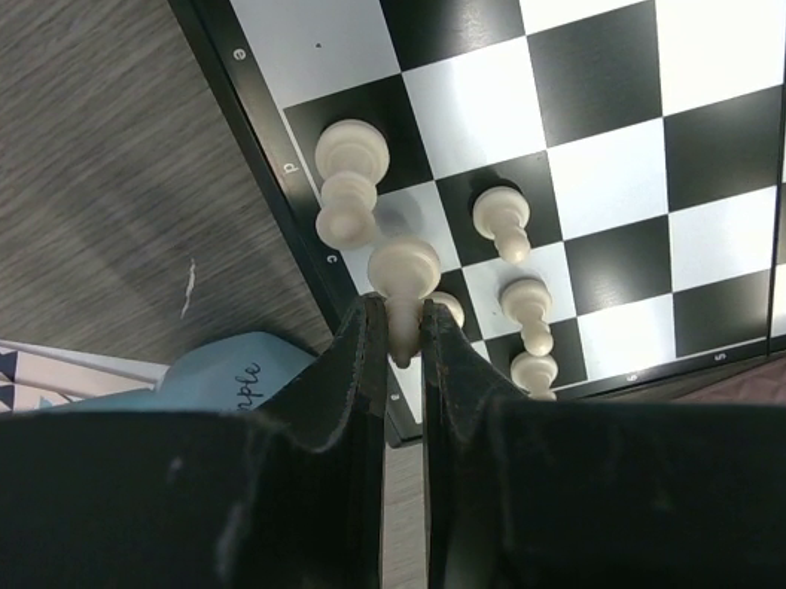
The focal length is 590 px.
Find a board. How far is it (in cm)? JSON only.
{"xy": [655, 54], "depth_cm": 14.5}
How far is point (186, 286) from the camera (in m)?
0.197
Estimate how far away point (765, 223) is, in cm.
17.6
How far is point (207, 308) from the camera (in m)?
0.203
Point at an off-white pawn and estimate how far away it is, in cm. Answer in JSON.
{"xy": [350, 149], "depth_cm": 14.4}
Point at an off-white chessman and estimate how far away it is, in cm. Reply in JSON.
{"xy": [502, 210], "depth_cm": 15.9}
